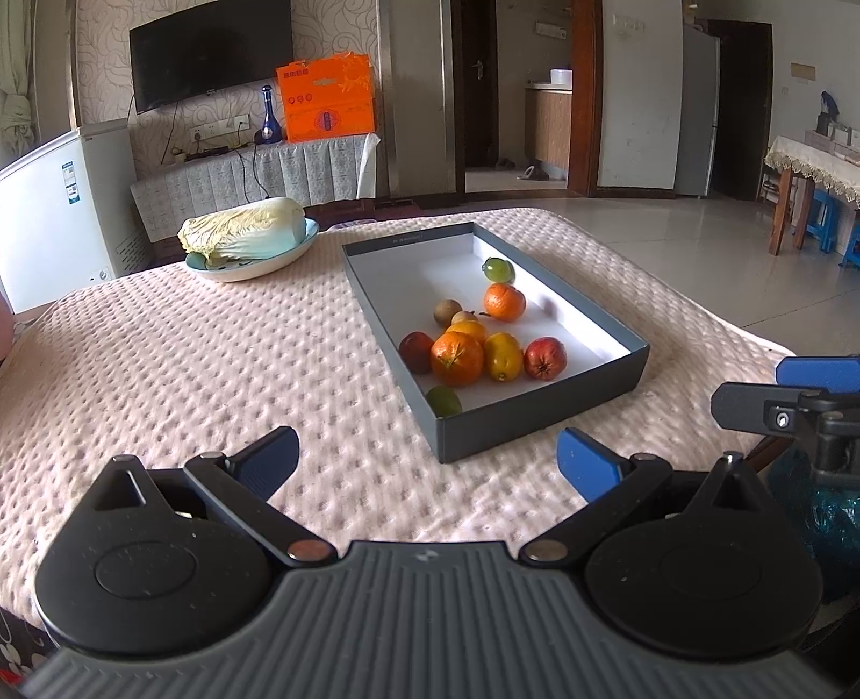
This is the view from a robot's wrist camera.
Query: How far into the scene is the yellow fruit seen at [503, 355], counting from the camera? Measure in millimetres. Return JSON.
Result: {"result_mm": 289}
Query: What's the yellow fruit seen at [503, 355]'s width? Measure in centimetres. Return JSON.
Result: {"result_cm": 2.8}
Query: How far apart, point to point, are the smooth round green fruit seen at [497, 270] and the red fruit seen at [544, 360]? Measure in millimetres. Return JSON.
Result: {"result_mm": 171}
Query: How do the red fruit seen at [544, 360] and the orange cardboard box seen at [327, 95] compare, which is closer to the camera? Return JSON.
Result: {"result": "red fruit"}
